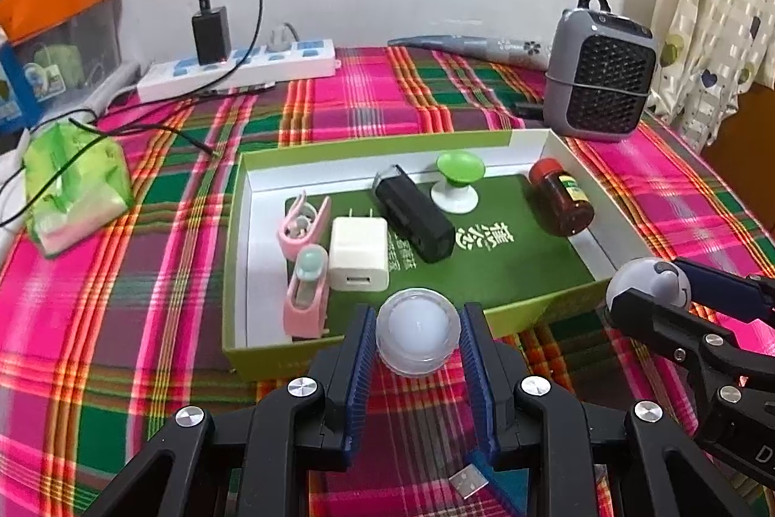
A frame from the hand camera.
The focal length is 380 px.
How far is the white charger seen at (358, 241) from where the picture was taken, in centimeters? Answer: 20.6
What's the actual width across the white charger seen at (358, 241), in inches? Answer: 1.2
